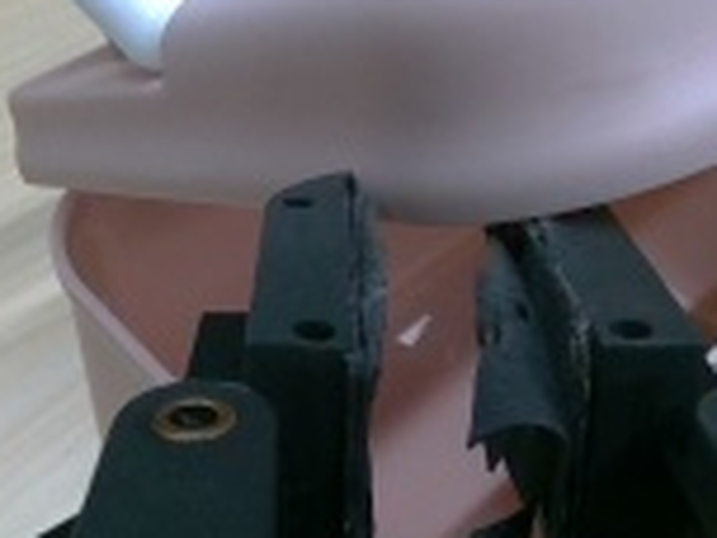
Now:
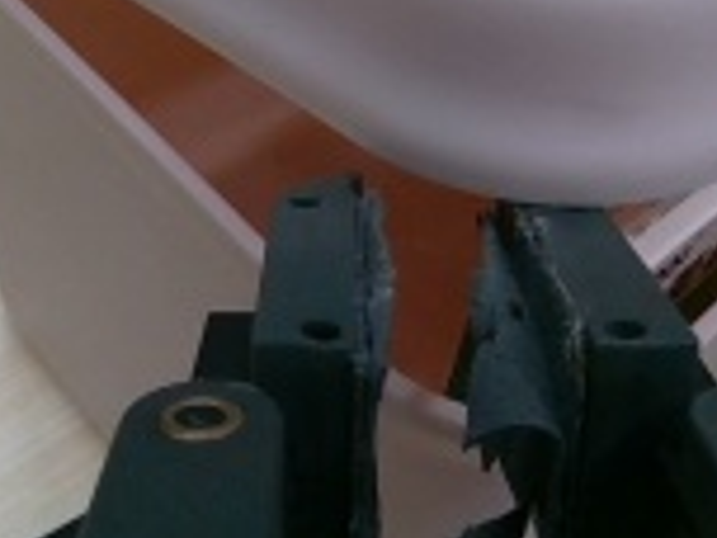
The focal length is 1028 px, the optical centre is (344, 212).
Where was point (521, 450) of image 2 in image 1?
on the gripper
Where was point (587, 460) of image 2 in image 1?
on the gripper
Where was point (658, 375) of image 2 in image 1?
on the gripper
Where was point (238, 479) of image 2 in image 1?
on the gripper
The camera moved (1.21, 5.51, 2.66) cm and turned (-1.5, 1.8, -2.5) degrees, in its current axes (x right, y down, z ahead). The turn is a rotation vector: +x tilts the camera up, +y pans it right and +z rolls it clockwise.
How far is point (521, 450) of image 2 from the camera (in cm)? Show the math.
Same point in image 1: it moves with the camera, so can't triangulate
Estimated depth ≈ 8.1 cm
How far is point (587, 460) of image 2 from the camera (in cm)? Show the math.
Same point in image 1: it moves with the camera, so can't triangulate
Estimated depth ≈ 7.7 cm
